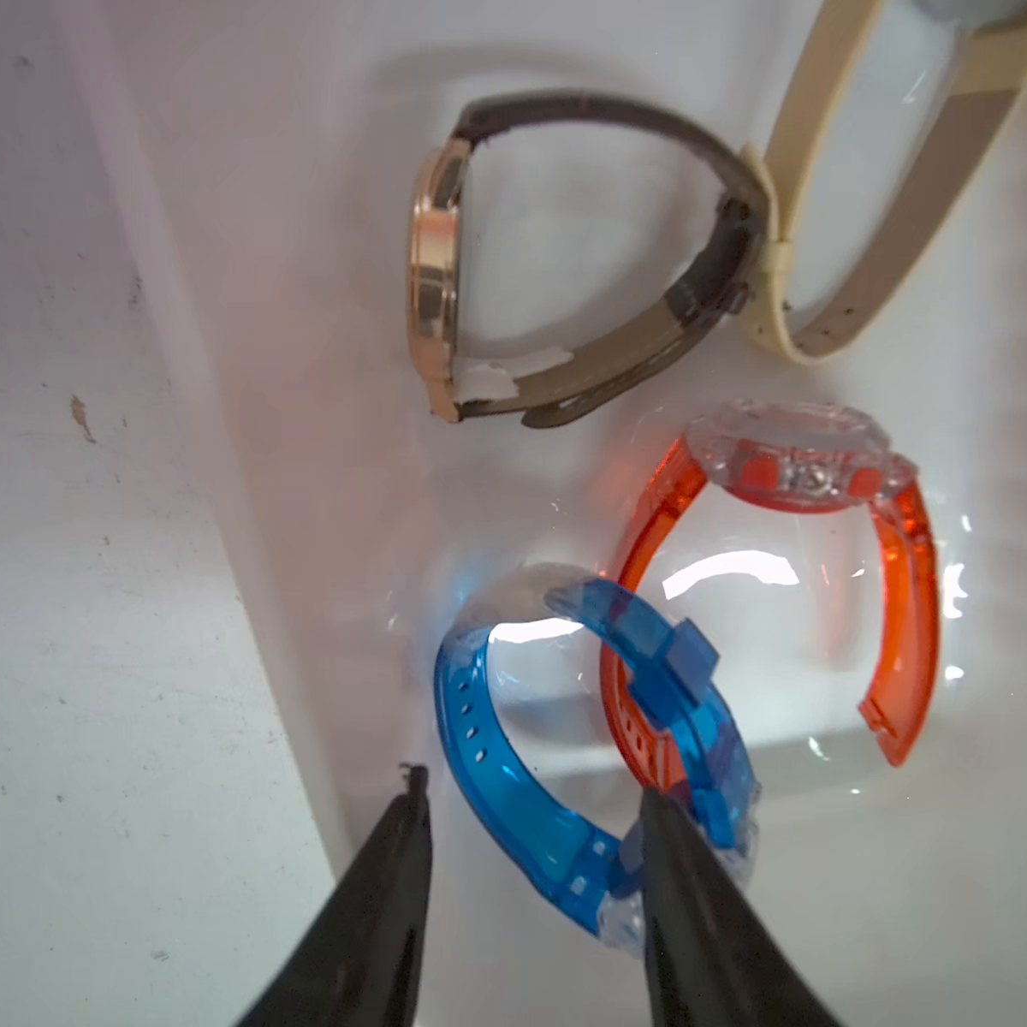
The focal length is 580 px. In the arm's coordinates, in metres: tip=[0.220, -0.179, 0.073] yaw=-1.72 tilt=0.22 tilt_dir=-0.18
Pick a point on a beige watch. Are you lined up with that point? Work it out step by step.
Beige watch: pixel (1004, 48)
Going straight down, the gripper lands at: (529, 642)
Error right in the picture ≈ 0.089 m
Error up in the picture ≈ 0.125 m
Picture right, in the arm's axes = (cos(yaw), sin(yaw)) = (cos(-1.72), sin(-1.72)) = (-0.149, -0.989)
Picture up, in the arm's axes = (-sin(yaw), cos(yaw)) = (0.989, -0.149)
Move = error right * picture right + error up * picture up = 0.089 * (-0.149, -0.989) + 0.125 * (0.989, -0.149) = (0.110, -0.107) m
Goal = tip + move = (0.220, -0.179) + (0.110, -0.107) = (0.330, -0.286) m
Distance to move = sqrt(0.110^2 + (-0.107)^2) = 0.153 m
Lined up (within 0.02 m)? 0.153 >= 0.02, so no
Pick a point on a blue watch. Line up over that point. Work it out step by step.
Blue watch: pixel (673, 697)
Going straight down, the gripper lands at: (529, 642)
Error right in the picture ≈ 0.029 m
Error up in the picture ≈ 0.008 m (measured parallel to the ground, though from here the point appears below the landing spot)
Picture right, in the arm's axes = (cos(yaw), sin(yaw)) = (cos(-1.72), sin(-1.72)) = (-0.149, -0.989)
Picture up, in the arm's axes = (-sin(yaw), cos(yaw)) = (0.989, -0.149)
Move = error right * picture right + error up * picture up = 0.029 * (-0.149, -0.989) + 0.008 * (0.989, -0.149) = (0.004, -0.030) m
Goal = tip + move = (0.220, -0.179) + (0.004, -0.030) = (0.224, -0.209) m
Distance to move = sqrt(0.004^2 + (-0.030)^2) = 0.030 m
Lined up already (within 0.02 m)? 0.030 >= 0.02, so no
